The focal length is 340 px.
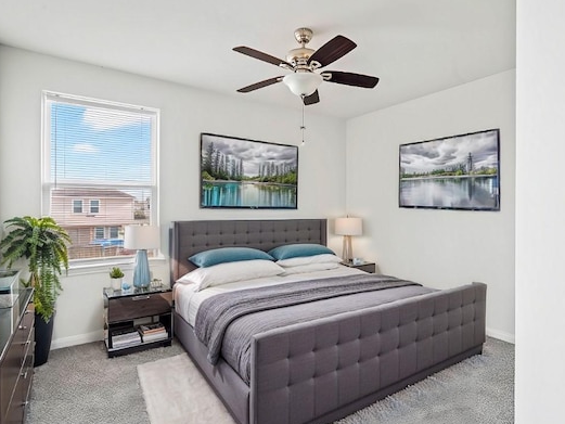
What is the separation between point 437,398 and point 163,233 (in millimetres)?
2957

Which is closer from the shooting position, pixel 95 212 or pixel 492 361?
pixel 492 361

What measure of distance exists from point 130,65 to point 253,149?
158cm

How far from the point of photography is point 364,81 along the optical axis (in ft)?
8.25

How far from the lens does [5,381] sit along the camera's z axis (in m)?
1.40

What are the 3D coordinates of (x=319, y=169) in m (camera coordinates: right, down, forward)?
(0.54, -0.61, 4.92)

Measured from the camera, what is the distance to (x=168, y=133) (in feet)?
12.5

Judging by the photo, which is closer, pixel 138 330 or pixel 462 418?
pixel 462 418

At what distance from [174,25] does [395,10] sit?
5.19 ft

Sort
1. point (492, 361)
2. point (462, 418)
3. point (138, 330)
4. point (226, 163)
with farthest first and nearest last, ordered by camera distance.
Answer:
point (226, 163) > point (138, 330) > point (492, 361) > point (462, 418)

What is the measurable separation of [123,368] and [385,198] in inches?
136

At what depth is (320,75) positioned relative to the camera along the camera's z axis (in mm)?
2377

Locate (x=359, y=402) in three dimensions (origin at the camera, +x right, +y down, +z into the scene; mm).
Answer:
(500, 1230, 2201)

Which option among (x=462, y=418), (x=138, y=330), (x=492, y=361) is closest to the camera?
(x=462, y=418)

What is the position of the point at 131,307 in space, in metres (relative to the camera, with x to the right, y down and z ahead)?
(-1.38, 0.88, 3.26)

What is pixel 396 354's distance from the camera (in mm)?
2361

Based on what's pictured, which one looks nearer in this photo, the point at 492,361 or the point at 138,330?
the point at 492,361

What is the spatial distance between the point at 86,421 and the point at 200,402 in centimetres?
68

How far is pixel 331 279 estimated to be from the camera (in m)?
3.40

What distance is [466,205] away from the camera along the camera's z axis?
3575mm

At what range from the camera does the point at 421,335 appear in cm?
251

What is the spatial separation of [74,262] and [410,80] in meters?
3.79

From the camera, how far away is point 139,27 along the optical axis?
2.61 metres
